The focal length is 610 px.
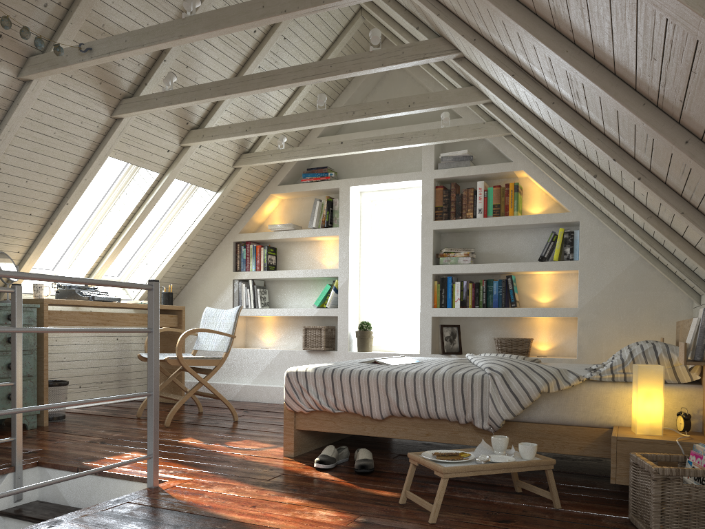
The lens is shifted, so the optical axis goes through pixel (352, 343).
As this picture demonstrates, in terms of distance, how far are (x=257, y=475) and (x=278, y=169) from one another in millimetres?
3210

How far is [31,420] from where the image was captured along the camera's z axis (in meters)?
3.71

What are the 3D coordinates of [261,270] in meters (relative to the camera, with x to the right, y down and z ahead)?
(-0.78, -0.63, 5.24)

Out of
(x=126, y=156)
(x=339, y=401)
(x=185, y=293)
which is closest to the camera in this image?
(x=339, y=401)

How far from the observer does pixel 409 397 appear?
2.68 meters

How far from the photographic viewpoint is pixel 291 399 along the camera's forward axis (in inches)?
116

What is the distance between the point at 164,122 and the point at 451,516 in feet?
10.2

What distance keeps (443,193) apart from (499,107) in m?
1.32

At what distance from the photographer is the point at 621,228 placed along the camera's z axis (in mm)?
3578

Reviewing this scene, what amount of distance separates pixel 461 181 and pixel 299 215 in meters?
1.45

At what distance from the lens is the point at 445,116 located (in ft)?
13.1

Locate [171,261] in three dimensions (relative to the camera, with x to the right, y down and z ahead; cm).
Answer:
(-150, -68, 504)

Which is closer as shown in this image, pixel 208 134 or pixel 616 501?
pixel 616 501

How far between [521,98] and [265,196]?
119 inches

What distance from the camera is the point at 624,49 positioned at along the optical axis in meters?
1.22

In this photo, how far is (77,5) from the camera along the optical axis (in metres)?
2.92

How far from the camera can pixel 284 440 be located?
3013 millimetres

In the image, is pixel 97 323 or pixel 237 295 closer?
pixel 97 323

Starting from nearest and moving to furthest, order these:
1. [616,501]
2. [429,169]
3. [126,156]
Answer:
[616,501] < [126,156] < [429,169]

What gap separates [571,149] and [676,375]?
1.02m

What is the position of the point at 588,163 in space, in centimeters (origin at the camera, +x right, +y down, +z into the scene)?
(99, -75, 253)

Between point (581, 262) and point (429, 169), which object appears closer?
point (581, 262)

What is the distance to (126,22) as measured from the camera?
10.5 feet
